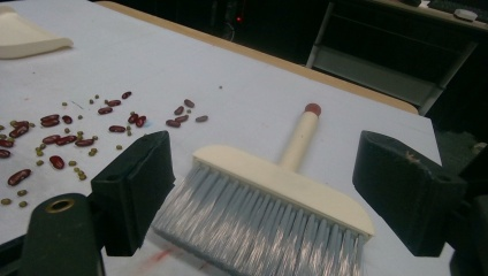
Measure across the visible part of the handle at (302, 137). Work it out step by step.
Physical size ≈ 2.2 cm
Edge pixels: (293, 133), (310, 141)
Size in the image = √((310 - 293)² + (141 - 133)²) = 19 px
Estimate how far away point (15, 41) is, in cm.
36.8
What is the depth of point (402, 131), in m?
0.367
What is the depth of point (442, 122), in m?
1.541
